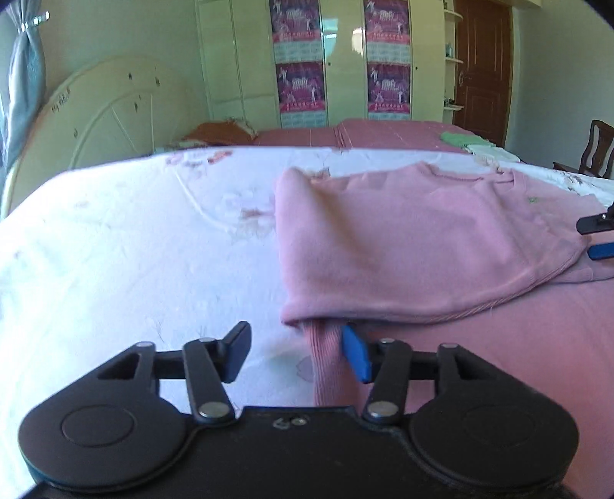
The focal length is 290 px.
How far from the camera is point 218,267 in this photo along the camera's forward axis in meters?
0.228

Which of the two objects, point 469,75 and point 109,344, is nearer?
point 109,344

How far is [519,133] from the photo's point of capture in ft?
7.832

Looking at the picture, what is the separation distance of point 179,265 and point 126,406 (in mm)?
192

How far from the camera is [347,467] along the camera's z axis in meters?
0.044

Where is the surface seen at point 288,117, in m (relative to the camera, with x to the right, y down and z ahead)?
(-0.094, -1.197, 2.174)

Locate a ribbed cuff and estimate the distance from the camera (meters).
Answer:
(326, 365), 0.142 meters

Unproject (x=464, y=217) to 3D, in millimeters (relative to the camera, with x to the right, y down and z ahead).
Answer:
(166, -44, 254)

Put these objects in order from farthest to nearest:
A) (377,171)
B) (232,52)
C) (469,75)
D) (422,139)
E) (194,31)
(469,75) > (232,52) > (194,31) > (422,139) > (377,171)

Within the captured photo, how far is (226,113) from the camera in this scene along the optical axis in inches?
84.09

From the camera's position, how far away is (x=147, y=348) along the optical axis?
3.41 inches

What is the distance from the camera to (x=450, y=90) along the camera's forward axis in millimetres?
2278

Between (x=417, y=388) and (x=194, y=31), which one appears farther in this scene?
(x=194, y=31)

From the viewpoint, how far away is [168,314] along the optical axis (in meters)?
0.190

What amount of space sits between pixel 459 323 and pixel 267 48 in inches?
94.57

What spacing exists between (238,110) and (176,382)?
2425 millimetres

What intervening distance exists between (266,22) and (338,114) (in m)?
1.012

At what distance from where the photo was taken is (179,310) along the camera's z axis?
19.3cm

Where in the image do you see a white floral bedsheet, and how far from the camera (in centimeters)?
[115, 250], 25.2 centimeters
